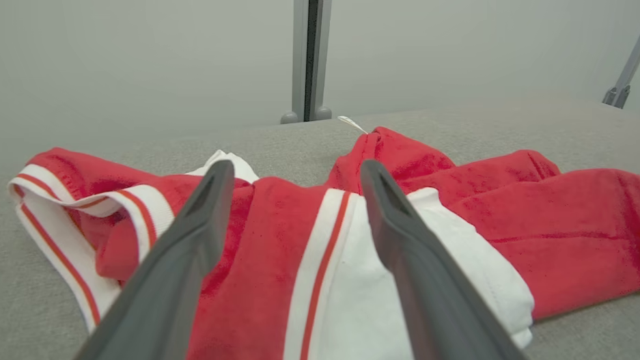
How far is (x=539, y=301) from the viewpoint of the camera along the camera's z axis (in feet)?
0.63

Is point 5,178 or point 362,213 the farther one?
point 5,178

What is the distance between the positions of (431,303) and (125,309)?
58mm

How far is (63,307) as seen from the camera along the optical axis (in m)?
0.18

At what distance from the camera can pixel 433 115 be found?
0.45 meters

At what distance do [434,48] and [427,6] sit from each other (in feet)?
0.31

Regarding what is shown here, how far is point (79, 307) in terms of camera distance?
0.602ft

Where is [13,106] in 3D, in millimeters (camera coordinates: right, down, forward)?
(-525, -125, 531)

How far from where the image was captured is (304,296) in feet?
0.52

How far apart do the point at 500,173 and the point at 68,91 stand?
66.3 centimetres

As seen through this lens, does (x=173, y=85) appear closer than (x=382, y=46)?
Yes

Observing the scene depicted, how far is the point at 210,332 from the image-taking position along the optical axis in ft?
0.47

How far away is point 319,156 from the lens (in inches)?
13.38

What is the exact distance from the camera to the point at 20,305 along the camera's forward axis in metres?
0.18

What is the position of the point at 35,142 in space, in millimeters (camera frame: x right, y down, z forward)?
(-518, -68, 571)

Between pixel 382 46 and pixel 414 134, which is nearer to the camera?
pixel 414 134

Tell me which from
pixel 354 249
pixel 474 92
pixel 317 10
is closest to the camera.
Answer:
pixel 354 249

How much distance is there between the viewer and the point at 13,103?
0.53 m

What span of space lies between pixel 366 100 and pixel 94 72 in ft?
1.79

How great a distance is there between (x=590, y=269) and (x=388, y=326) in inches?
5.64

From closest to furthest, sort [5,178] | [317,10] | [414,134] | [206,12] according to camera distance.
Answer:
[5,178] → [414,134] → [206,12] → [317,10]

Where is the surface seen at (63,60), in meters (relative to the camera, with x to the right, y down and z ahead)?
(-0.428, -0.200, 0.525)

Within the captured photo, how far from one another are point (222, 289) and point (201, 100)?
1.840 ft
